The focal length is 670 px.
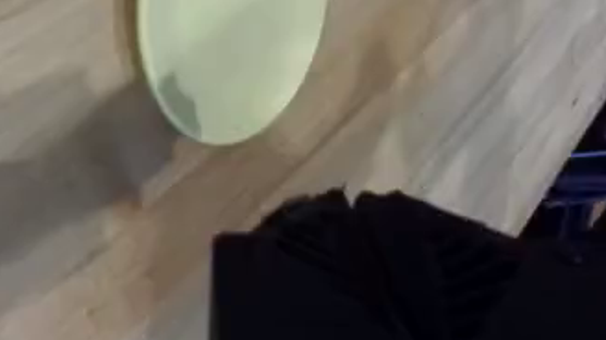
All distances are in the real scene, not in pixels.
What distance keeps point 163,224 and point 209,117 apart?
47 millimetres

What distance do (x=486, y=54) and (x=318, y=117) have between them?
228 millimetres

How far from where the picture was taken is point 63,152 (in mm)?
215

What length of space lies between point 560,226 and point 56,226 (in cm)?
184.0

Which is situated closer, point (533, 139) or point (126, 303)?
point (126, 303)

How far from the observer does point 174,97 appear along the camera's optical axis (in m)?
0.25

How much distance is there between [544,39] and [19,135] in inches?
21.46

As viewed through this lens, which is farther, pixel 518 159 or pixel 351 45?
pixel 518 159

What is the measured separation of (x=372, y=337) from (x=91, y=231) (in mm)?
130

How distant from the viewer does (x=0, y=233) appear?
0.20 meters

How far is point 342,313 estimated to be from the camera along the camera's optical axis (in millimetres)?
146

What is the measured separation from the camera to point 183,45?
250 millimetres

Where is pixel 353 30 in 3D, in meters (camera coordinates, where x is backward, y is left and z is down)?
(-0.356, -0.025, -0.072)

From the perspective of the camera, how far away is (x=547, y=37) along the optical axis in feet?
2.13

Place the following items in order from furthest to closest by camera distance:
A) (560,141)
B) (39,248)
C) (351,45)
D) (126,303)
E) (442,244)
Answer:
(560,141) > (351,45) > (126,303) > (39,248) > (442,244)

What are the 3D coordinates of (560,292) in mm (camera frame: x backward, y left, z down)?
(-157, -55, 26)

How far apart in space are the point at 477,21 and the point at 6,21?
0.38m

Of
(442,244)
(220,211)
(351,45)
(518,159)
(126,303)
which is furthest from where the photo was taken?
(518,159)

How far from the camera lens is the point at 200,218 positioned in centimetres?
28.7

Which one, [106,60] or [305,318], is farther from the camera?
[106,60]

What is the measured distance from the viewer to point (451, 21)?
0.46 metres

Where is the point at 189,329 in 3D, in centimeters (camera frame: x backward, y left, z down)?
(-30.0, 5.1, 7.2)

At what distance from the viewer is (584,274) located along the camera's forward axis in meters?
0.16
